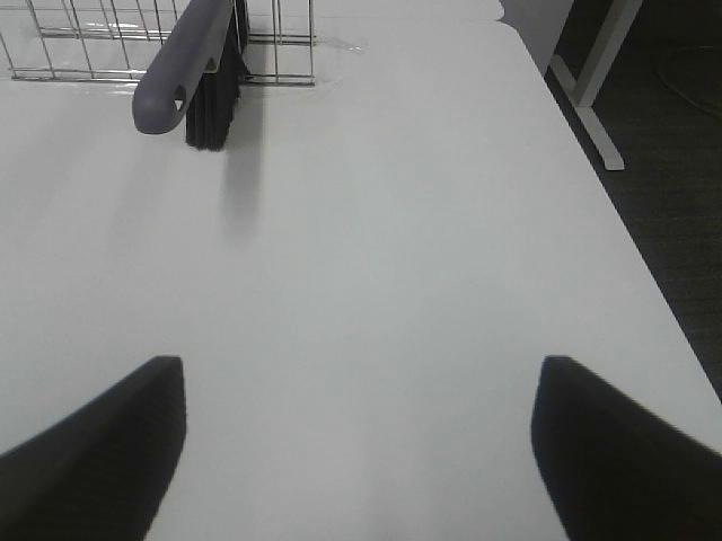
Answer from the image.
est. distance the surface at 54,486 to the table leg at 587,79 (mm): 1736
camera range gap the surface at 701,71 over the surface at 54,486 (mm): 1913
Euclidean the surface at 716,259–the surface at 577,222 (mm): 1148
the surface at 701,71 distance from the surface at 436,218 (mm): 1962
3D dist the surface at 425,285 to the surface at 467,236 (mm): 67
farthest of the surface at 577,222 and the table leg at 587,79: table leg at 587,79
